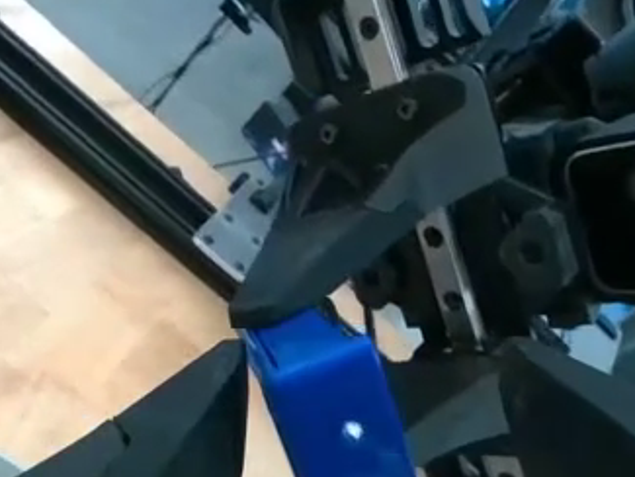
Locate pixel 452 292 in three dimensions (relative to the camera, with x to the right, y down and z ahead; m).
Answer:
(0.040, 0.016, 0.187)

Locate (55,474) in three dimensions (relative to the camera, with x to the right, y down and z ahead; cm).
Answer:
(-2.6, 2.3, 6.2)

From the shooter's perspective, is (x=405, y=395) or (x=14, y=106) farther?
(x=14, y=106)

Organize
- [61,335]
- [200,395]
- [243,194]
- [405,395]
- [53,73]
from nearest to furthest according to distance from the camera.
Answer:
1. [200,395]
2. [405,395]
3. [61,335]
4. [53,73]
5. [243,194]

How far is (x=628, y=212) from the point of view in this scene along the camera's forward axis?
0.171 meters

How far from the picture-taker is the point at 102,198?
46.4cm

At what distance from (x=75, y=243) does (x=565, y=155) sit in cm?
32.0

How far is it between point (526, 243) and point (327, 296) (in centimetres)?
7.5

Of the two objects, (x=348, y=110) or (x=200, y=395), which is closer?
(x=200, y=395)

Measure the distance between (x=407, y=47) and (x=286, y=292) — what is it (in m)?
0.090

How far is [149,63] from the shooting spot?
9.638 ft

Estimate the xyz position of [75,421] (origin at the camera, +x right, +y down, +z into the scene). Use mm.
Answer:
(-120, 91, 310)

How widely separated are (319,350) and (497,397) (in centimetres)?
8.4

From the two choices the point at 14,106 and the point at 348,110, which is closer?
the point at 348,110

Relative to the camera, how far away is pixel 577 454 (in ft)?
0.263

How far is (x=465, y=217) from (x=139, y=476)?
0.140m

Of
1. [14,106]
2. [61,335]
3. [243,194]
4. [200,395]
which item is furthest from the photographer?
[243,194]

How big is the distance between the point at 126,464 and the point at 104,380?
29.9 cm

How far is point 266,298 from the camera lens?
0.127 metres

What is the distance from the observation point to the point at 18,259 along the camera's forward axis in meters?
0.361

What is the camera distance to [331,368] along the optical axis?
0.316ft

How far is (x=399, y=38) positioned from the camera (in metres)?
0.180

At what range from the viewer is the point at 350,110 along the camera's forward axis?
6.81 inches
